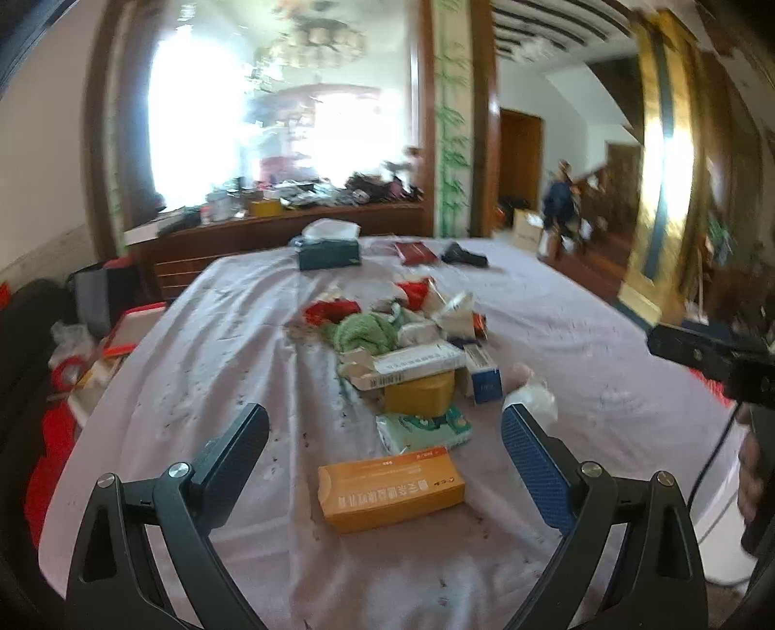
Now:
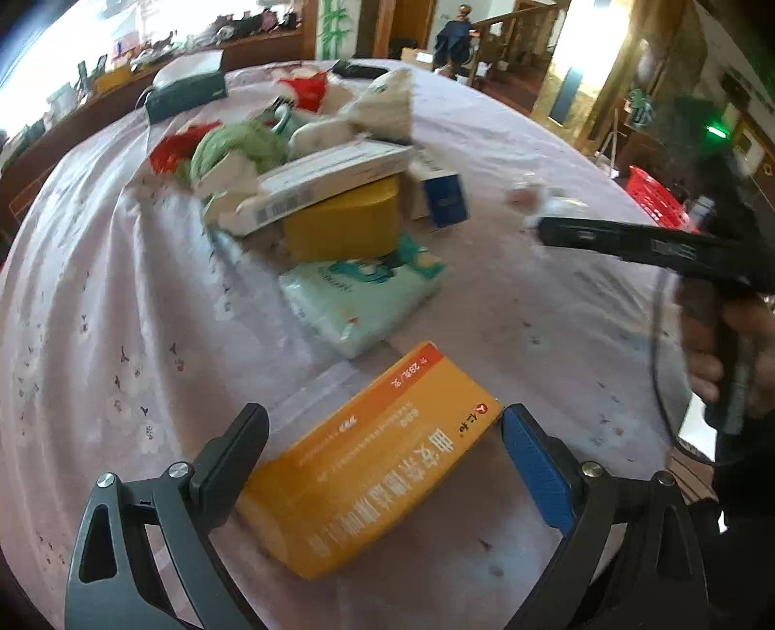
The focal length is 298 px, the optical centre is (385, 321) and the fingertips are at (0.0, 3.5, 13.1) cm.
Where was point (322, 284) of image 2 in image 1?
[398, 425]
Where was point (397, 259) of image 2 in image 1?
[444, 420]
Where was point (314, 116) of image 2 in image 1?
[416, 315]
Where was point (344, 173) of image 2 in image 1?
[423, 367]
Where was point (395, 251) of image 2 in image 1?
[444, 415]
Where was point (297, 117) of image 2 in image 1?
[406, 314]
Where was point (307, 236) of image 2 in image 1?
[395, 398]
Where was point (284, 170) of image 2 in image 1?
[390, 356]
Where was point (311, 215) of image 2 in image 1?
[400, 387]
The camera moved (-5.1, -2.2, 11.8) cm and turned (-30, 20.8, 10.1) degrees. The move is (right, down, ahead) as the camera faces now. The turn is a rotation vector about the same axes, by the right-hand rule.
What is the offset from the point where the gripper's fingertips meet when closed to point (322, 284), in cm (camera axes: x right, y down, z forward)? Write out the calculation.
In image 1: (398, 425)
Lens distortion: too large to triangulate
Depth ≈ 14.6 cm
Right of the camera = (x − centre x) × depth / focal length = (322 − 385) × 14.6 / 298 = -3.1 cm
Down from the camera = (y − centre y) × depth / focal length = (284 − 321) × 14.6 / 298 = -1.8 cm
From the fingertips = (right, down, depth) − fingertips = (-3.1, -1.8, 14.6) − (0.0, 3.5, 13.1) = (-3.1, -5.3, 1.5) cm
If I closed now, would that point be between the fingertips? no
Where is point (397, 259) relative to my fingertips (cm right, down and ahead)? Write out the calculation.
In image 1: (444, 420)
Lens distortion: too large to triangulate
Depth ≈ 16.2 cm
Right of the camera = (x − centre x) × depth / focal length = (397 − 385) × 16.2 / 298 = 0.7 cm
Down from the camera = (y − centre y) × depth / focal length = (259 − 321) × 16.2 / 298 = -3.4 cm
From the fingertips = (right, down, depth) − fingertips = (0.7, -3.4, 16.2) − (0.0, 3.5, 13.1) = (0.7, -6.9, 3.1) cm
If I closed now, would that point be between the fingertips? no
